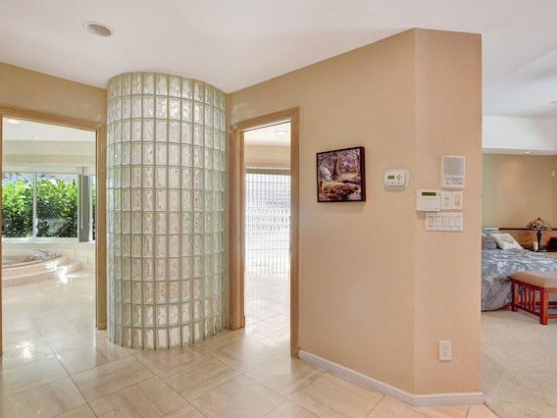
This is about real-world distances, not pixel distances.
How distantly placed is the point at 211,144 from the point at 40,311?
3.03 metres

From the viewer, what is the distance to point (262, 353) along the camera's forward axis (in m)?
2.51

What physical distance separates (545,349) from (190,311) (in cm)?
335

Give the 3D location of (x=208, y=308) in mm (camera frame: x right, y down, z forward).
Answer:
(-699, 995, 2816)

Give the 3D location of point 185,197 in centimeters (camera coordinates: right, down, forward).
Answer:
(-87, -11, 265)

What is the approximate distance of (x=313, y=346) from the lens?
235 cm

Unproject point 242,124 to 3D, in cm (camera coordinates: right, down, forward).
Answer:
(-36, -86, 286)

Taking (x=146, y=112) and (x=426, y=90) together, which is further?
(x=146, y=112)

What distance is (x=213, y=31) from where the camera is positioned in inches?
75.9

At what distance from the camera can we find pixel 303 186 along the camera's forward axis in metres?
2.40

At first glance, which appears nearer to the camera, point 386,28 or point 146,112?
point 386,28

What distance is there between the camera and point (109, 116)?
2749 millimetres

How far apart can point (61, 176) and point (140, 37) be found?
6.01 meters

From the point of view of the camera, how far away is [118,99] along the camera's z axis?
265 centimetres

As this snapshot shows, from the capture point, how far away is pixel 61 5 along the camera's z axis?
5.55ft

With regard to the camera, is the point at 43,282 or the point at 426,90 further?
the point at 43,282

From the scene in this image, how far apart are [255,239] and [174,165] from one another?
367 centimetres

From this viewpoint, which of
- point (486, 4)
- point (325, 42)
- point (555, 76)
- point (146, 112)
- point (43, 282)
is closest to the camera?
point (486, 4)

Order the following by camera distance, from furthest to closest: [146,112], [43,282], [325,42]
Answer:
[43,282] > [146,112] > [325,42]

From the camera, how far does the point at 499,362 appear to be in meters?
2.35

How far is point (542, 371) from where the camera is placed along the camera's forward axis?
7.31 ft

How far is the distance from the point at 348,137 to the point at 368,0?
844 mm

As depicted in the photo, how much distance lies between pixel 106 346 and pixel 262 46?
2932 mm
